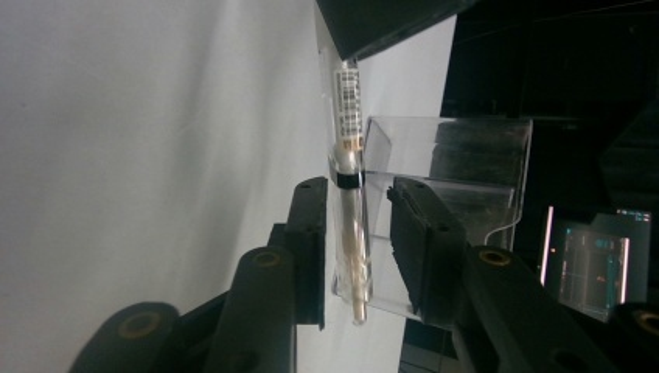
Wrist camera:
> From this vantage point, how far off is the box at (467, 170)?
Maybe 8in.
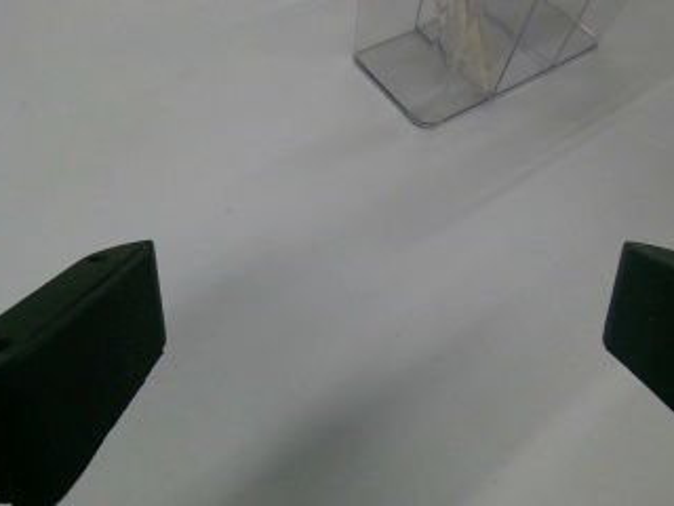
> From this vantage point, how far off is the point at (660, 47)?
Maybe 10in.
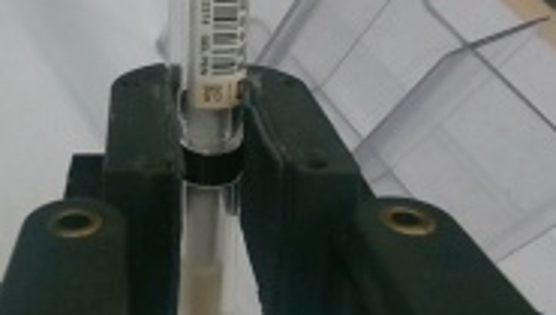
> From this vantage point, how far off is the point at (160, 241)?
Maybe 3in.
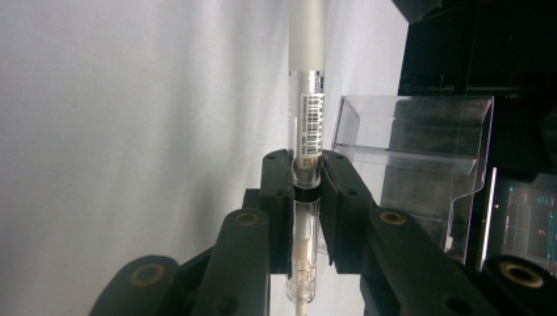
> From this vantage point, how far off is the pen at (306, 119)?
Maybe 3in.
